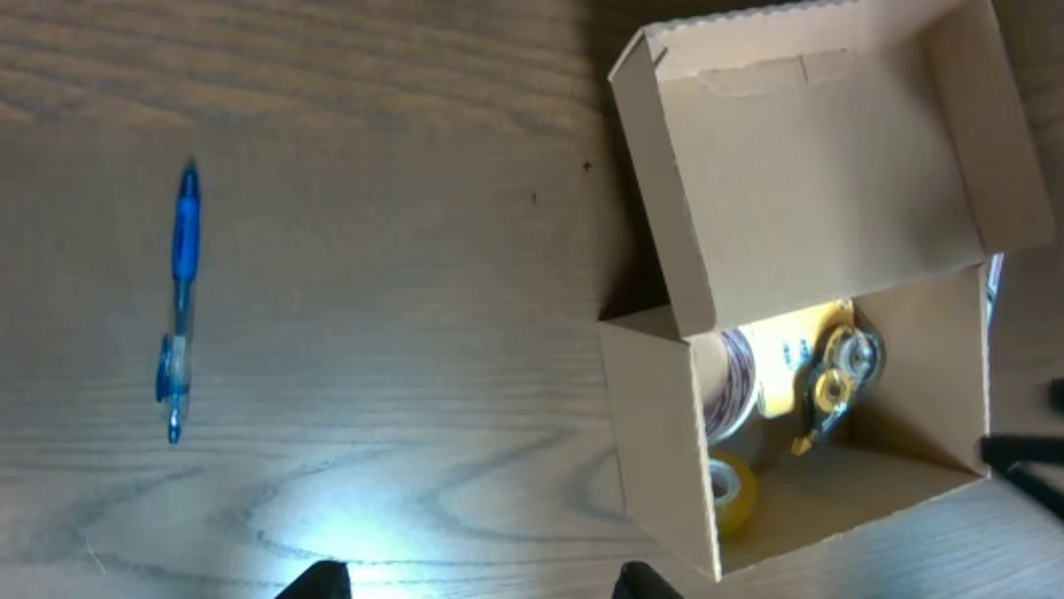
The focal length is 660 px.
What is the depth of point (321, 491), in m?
0.38
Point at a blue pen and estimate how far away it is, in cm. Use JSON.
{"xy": [174, 360], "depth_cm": 34.3}
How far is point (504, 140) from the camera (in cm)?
37.5
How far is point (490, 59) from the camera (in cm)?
36.5
